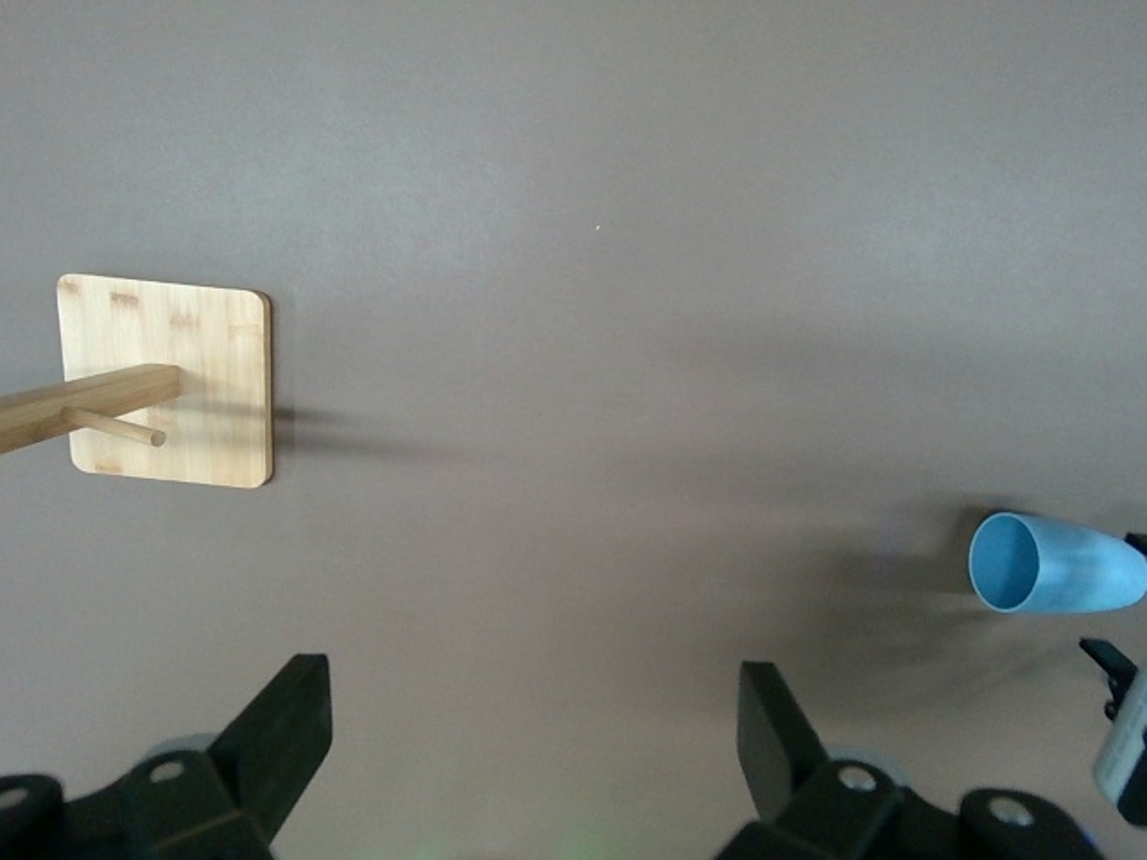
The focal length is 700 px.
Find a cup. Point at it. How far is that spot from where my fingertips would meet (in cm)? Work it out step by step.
Where the fingertips would meet: at (535, 700), depth ~ 16.4 cm
Cup: at (1029, 563), depth ~ 55.1 cm
Ahead = object depth - fingertip depth = 55.1 - 16.4 = 38.7 cm
Right of the fingertips ~ 37.1 cm
Down from the fingertips ~ 3.8 cm
Straight-line distance = sqrt(ahead**2 + right**2 + down**2) = sqrt(38.7**2 + 37.1**2 + 3.8**2) = 53.7 cm
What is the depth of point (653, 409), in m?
0.558
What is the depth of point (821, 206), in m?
0.520
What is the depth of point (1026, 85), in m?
0.500
